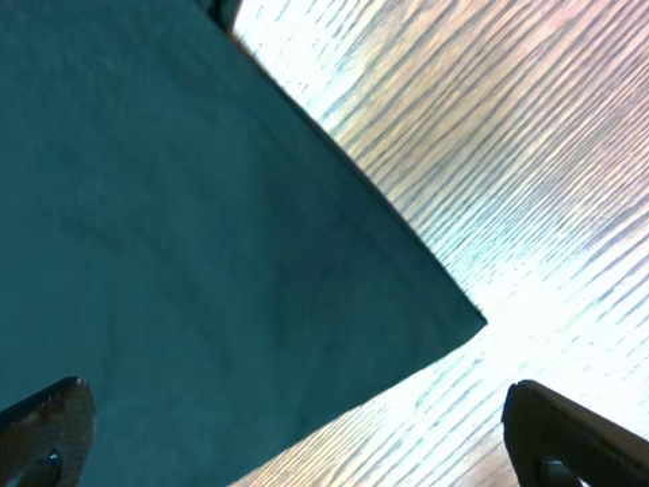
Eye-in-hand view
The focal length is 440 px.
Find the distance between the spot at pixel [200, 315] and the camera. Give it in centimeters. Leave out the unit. 26.6
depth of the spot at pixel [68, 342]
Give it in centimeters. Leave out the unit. 27.5
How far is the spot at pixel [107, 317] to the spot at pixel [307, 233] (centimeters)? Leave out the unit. 13.9
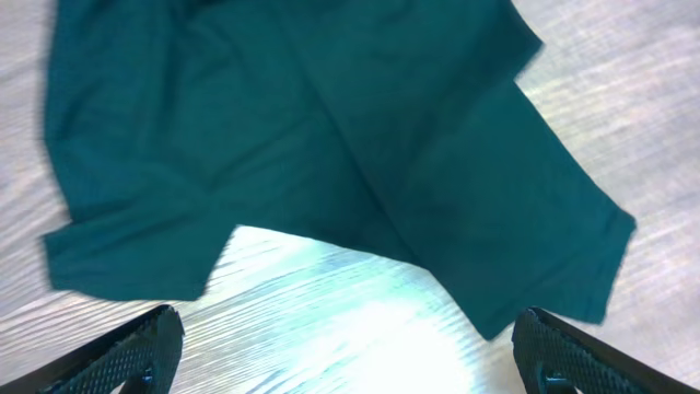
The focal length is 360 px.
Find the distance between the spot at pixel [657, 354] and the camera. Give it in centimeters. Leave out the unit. 37.3
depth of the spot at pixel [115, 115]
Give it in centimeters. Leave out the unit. 34.2
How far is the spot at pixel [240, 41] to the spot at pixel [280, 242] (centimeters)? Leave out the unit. 19.8
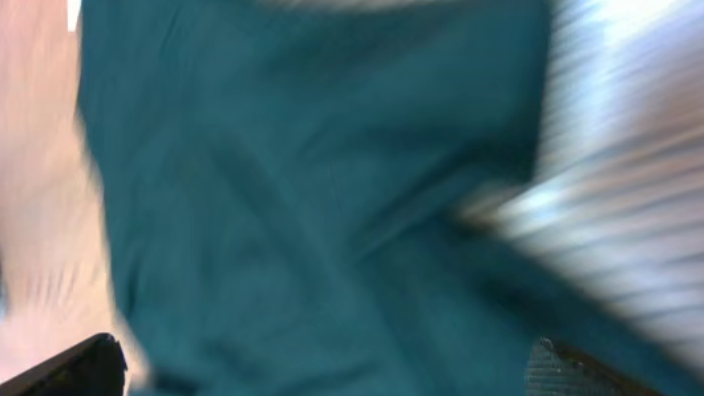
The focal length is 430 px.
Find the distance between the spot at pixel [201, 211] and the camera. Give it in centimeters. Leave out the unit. 27.1
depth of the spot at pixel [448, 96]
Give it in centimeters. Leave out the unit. 17.4
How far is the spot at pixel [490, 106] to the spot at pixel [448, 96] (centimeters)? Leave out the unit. 1.7
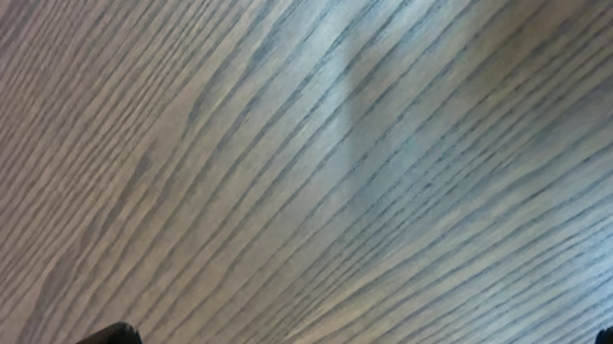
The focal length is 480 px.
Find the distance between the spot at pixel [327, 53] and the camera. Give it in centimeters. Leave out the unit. 20.3
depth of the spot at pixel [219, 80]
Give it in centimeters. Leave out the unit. 22.2
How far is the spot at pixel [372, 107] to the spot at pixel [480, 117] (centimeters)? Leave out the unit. 4.6
